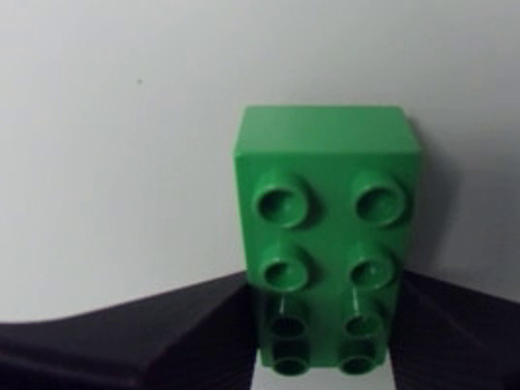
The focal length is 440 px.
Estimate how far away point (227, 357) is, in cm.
7.2
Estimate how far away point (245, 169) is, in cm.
7.6
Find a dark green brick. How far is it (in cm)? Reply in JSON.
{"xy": [326, 185], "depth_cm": 7.7}
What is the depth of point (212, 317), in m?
0.065
